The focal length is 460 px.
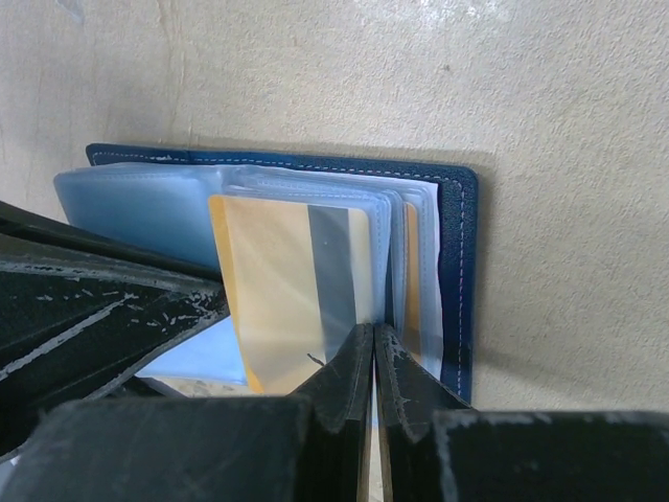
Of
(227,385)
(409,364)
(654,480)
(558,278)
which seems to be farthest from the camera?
(227,385)

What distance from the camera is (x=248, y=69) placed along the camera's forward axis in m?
0.150

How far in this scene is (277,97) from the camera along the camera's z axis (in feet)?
0.485

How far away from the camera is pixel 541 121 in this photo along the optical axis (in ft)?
0.360

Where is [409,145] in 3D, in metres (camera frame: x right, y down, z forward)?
(0.022, -0.030, 0.131)

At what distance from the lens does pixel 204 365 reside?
197 millimetres

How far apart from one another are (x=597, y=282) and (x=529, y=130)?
4.5cm

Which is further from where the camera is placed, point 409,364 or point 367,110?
point 367,110

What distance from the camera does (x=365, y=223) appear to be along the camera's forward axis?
13.5cm

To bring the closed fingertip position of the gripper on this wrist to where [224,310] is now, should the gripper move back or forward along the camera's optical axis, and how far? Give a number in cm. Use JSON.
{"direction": "forward", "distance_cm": 2.0}

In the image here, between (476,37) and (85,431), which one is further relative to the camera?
(476,37)

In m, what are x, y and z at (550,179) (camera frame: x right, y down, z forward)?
(0.056, -0.019, 0.114)

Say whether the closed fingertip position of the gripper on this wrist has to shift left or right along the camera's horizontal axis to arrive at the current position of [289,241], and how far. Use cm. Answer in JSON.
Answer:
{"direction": "left", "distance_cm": 2.8}

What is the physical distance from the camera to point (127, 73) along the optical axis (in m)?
0.179

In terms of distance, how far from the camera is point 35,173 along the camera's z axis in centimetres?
23.7

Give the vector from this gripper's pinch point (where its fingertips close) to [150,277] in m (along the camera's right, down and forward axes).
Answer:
(-0.071, -0.020, 0.001)

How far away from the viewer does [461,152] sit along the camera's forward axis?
0.123 m

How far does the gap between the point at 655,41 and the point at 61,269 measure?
6.25 inches

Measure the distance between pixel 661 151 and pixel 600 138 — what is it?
0.014 m

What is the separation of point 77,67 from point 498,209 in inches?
6.83

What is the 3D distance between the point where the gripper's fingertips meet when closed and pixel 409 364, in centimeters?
4.6

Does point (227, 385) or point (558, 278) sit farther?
point (227, 385)

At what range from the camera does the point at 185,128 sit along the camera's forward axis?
174mm

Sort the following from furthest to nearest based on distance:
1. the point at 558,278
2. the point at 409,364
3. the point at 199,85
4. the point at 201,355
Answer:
the point at 201,355 → the point at 199,85 → the point at 558,278 → the point at 409,364

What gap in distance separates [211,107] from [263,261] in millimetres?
58

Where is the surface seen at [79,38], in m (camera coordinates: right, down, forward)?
(-0.097, -0.081, 0.184)

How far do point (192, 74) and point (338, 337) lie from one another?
10.4cm
